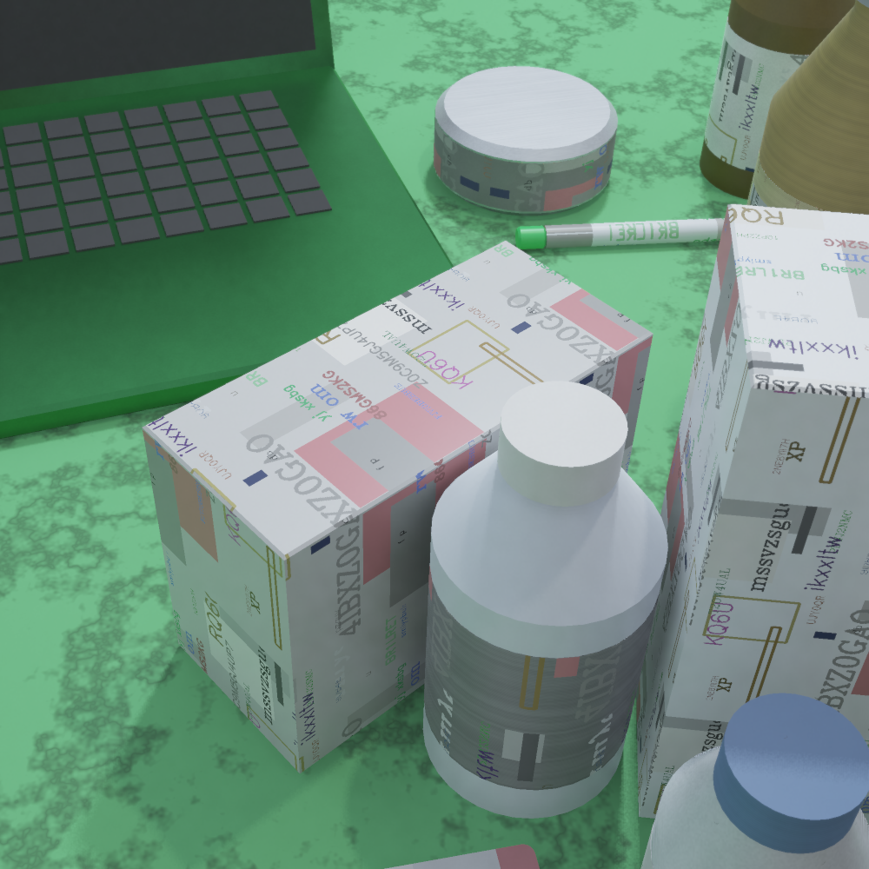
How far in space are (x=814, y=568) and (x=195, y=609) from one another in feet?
0.592

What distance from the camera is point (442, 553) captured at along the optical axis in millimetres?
322

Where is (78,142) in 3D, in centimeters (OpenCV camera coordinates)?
(-16.7, -13.7, 60.4)

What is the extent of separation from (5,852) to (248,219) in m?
0.297

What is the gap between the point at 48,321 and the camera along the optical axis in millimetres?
507

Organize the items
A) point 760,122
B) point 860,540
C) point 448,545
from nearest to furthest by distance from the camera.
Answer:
point 860,540 → point 448,545 → point 760,122

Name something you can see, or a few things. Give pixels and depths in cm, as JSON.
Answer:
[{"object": "can", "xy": [524, 140], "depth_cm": 57.5}, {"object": "bottle", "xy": [540, 607], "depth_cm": 30.8}]

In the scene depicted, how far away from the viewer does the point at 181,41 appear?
63.9cm

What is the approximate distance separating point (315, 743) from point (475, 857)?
5.6 cm

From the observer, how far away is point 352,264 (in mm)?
541

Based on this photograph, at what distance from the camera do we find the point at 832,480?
273 mm

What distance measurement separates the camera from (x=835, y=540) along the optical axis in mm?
285

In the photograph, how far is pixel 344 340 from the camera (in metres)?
0.373

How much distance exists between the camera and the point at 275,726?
373 mm

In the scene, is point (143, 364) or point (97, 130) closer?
point (143, 364)

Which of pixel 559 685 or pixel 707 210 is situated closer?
pixel 559 685

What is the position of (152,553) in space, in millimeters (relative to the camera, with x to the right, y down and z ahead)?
(-95, 40, 437)

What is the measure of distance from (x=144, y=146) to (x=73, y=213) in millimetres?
62
